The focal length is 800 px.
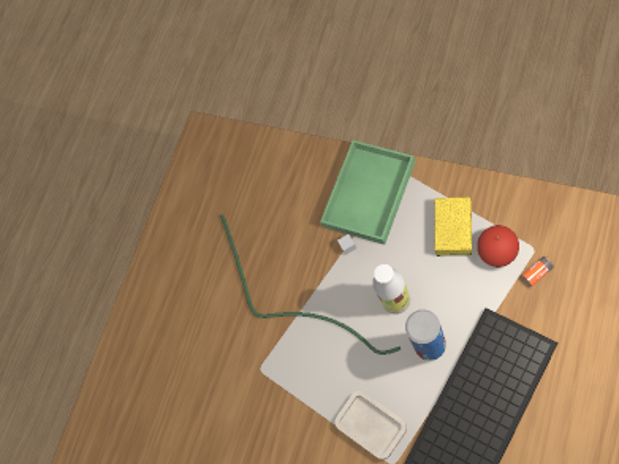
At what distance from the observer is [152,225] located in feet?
4.984

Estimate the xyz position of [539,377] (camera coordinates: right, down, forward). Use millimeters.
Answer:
(364, 231, 1248)

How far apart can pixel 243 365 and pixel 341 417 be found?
0.197 m

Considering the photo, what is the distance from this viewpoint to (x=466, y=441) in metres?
1.238

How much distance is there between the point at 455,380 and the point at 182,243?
0.555 m

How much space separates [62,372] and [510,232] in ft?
4.512

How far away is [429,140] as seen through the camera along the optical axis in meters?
2.189

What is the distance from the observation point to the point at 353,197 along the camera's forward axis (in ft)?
4.735

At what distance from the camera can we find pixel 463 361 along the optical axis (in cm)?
128.4

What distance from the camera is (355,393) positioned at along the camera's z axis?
130.9 cm

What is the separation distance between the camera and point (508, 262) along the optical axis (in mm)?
1300

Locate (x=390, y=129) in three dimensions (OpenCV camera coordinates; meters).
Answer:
(0.225, -0.286, 2.229)

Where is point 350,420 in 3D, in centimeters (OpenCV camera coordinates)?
(6.7, 30.6, 130.5)

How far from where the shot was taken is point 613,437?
1.204 m

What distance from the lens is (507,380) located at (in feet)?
4.126
